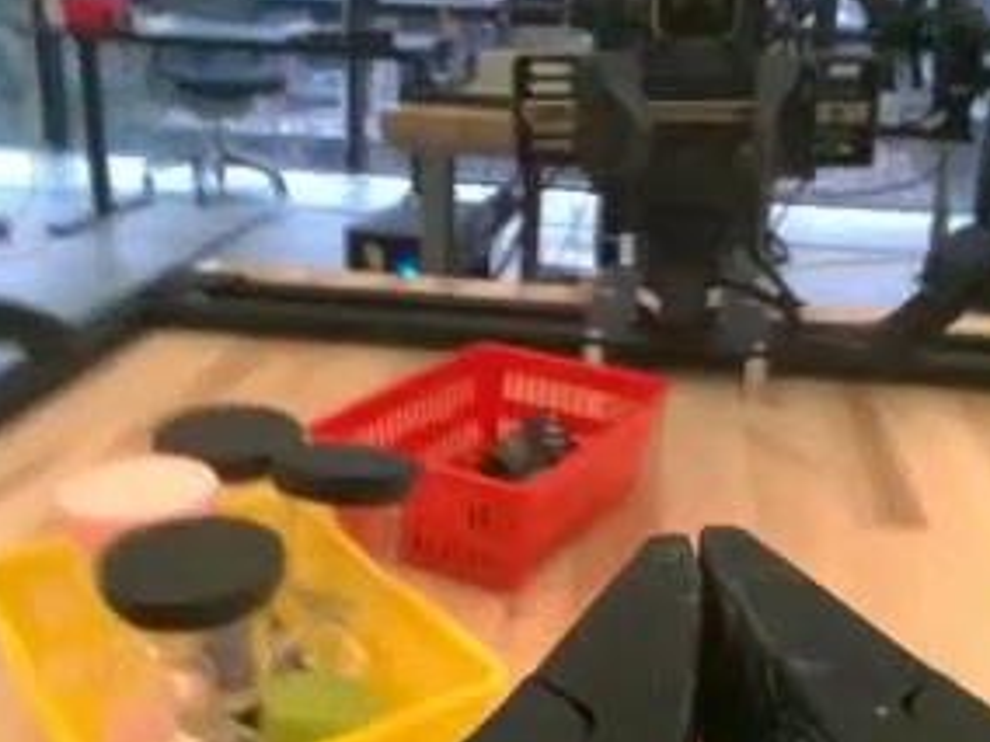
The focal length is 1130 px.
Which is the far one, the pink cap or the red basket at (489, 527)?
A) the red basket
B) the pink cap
A)
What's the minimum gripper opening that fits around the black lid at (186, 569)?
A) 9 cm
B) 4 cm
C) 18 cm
B)
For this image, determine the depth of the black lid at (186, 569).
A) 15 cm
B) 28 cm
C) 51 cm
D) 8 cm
B)
